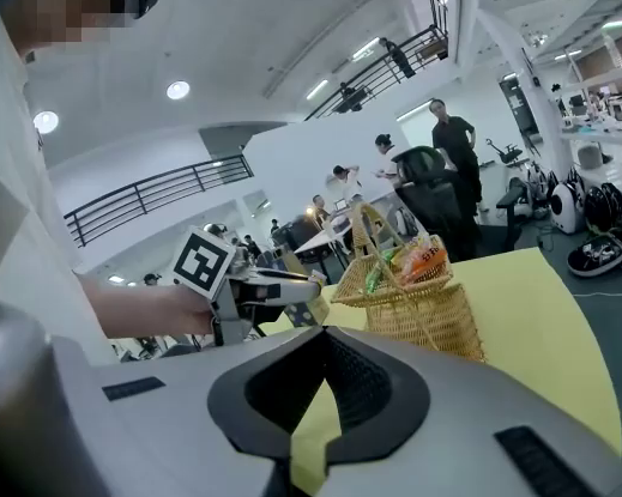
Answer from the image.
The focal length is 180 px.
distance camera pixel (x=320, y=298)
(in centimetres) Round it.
68 centimetres from the camera.
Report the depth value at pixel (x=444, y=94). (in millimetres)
3052 millimetres, roughly.
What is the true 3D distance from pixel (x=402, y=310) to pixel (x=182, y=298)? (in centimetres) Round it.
Straight line: 49 centimetres.
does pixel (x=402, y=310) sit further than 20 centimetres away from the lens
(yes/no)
yes
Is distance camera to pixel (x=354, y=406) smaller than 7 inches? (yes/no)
yes
